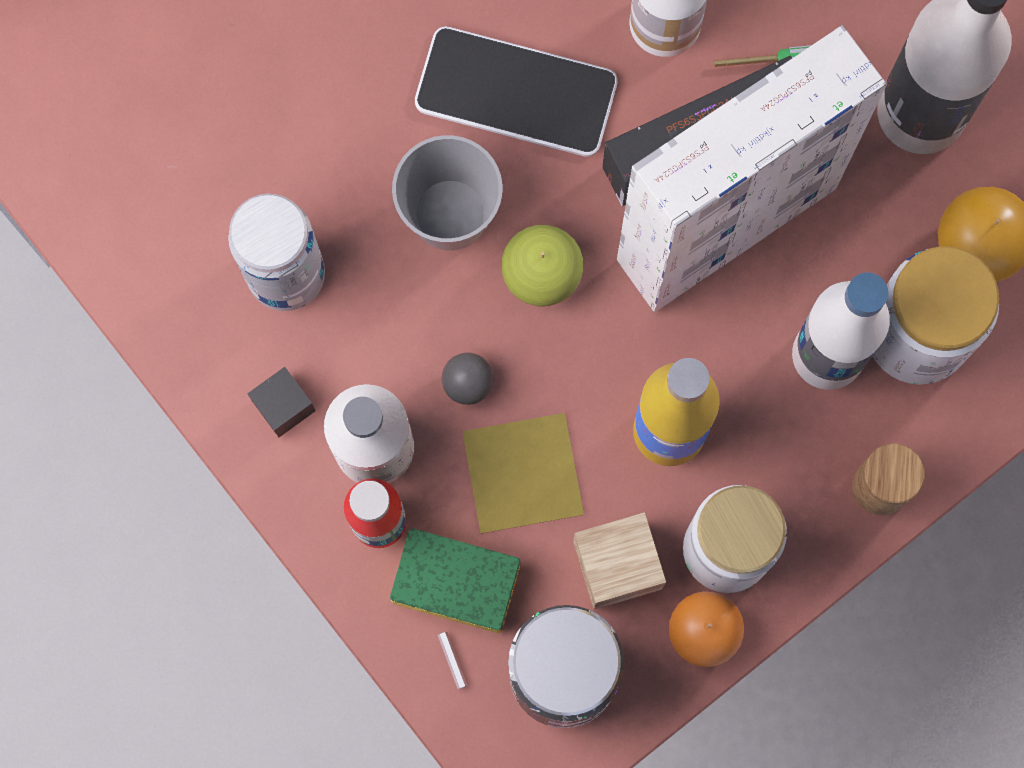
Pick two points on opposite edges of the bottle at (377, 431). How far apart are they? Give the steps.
Actual span: about 6.4 cm
Endpoints: (333, 453), (406, 417)
Span in the image = sqrt((406 - 333)^2 + (453 - 417)^2) = 81 px
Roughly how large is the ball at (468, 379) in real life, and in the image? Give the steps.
Actual span: about 4.1 cm
Endpoints: (468, 353), (468, 404)
Span in the image = 404 - 353 = 51 px
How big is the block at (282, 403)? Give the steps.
Actual span: about 4.4 cm
Endpoints: (265, 380), (297, 423)
Span in the image = sqrt((297 - 265)^2 + (423 - 380)^2) = 54 px
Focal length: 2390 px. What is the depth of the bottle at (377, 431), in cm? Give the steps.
Distance = focal length * actual span / span in the image = 2390 * 6.4 / 81 = 188.8 cm
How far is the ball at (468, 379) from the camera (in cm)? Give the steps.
Distance = focal length * actual span / span in the image = 2390 * 4.1 / 51 = 192.1 cm
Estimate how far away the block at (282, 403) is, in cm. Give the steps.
Distance = focal length * actual span / span in the image = 2390 * 4.4 / 54 = 194.7 cm
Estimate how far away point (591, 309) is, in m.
1.99
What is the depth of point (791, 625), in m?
1.94
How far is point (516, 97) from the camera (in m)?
2.01
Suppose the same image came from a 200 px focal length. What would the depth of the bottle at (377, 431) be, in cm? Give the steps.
Distance = focal length * actual span / span in the image = 200 * 6.4 / 81 = 15.8 cm
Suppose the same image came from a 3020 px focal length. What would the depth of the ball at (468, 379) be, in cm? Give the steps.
Distance = focal length * actual span / span in the image = 3020 * 4.1 / 51 = 242.8 cm
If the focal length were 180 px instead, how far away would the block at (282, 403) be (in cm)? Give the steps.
Distance = focal length * actual span / span in the image = 180 * 4.4 / 54 = 14.7 cm
